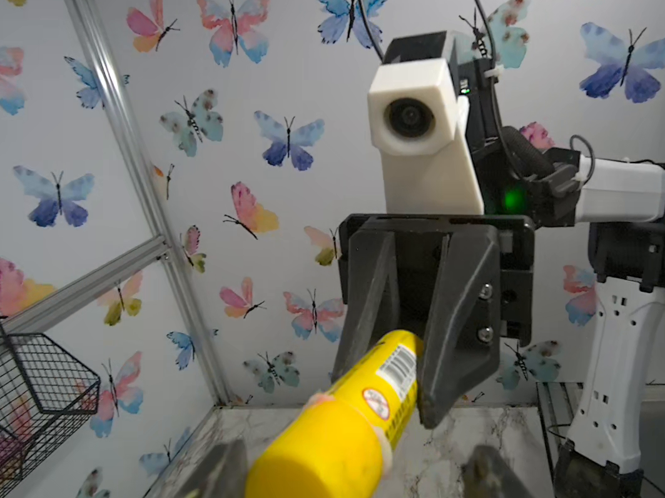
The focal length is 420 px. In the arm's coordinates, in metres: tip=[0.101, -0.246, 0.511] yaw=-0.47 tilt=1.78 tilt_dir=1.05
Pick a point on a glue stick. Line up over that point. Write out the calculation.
Glue stick: pixel (316, 473)
Going straight down, the gripper lands at: (349, 460)
Offset right in the image ~ -0.005 m
Offset up in the image ~ -0.009 m
Image right, in the arm's axes = (cos(yaw), sin(yaw)) = (cos(-0.47), sin(-0.47)) = (0.892, -0.453)
Image up, in the arm's axes = (-sin(yaw), cos(yaw)) = (0.453, 0.892)
Move = offset right * image right + offset up * image up = -0.005 * (0.892, -0.453) + (-0.009) * (0.453, 0.892) = (-0.009, -0.006) m
Goal = tip + move = (0.101, -0.246) + (-0.009, -0.006) = (0.092, -0.252) m
Length of the move = sqrt((-0.009)**2 + (-0.006)**2) = 0.011 m
Lined up before moving (within 0.02 m)? 0.011 < 0.02, so yes
